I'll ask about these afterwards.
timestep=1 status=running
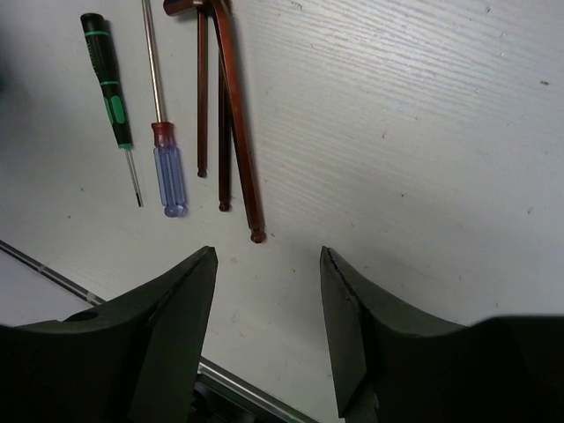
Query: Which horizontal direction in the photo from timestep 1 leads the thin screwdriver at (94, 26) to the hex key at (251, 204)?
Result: Right
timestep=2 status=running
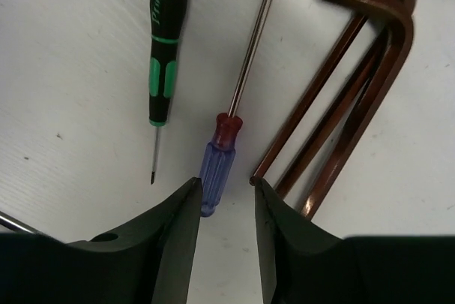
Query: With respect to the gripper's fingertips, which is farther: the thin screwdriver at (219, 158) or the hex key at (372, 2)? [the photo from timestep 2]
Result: The hex key
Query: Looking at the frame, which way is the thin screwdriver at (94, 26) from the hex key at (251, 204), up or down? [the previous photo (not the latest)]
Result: Up
